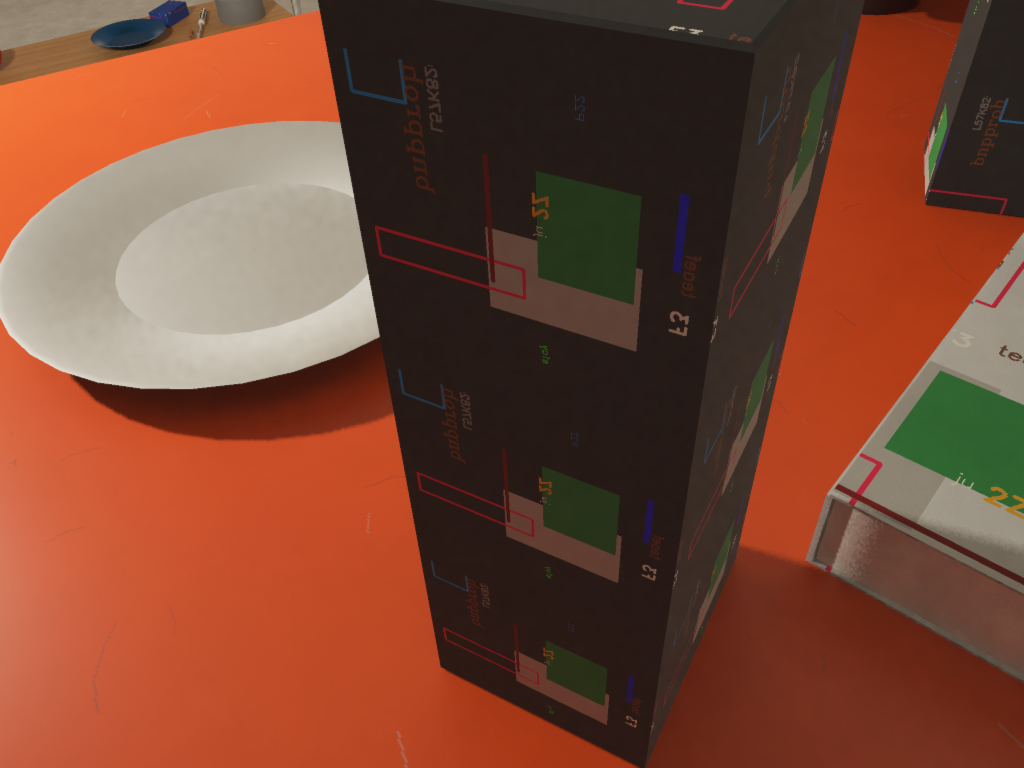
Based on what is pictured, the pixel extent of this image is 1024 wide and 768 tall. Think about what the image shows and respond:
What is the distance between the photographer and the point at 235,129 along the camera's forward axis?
1.619 feet

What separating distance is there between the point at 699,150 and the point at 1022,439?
217mm

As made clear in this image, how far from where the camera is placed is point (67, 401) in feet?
1.172

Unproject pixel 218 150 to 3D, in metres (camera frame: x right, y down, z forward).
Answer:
(-0.162, -0.129, 0.483)

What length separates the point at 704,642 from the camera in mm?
267

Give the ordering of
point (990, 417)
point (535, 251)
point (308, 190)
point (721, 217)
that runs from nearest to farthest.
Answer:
point (721, 217) → point (535, 251) → point (990, 417) → point (308, 190)

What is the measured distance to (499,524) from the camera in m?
0.197

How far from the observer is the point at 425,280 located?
0.157m

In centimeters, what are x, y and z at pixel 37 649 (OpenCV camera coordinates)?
(-14.9, 8.3, 27.4)

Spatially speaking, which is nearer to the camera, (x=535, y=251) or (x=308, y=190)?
(x=535, y=251)

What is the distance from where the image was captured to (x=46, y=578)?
11.56 inches

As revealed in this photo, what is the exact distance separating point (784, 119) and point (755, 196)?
0.013m

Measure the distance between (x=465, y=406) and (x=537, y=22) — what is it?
81 mm

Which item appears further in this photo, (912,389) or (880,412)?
(880,412)

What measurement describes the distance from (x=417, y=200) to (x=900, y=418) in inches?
8.02

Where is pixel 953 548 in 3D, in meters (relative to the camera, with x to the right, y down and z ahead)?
(0.125, 0.047, 0.247)

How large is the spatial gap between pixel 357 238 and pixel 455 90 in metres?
0.311

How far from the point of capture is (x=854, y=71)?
21.86 inches

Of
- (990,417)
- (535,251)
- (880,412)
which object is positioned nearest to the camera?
(535,251)

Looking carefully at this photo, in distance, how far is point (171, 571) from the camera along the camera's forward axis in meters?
0.294

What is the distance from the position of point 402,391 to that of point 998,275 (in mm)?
267

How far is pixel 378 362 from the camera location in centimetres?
36.8
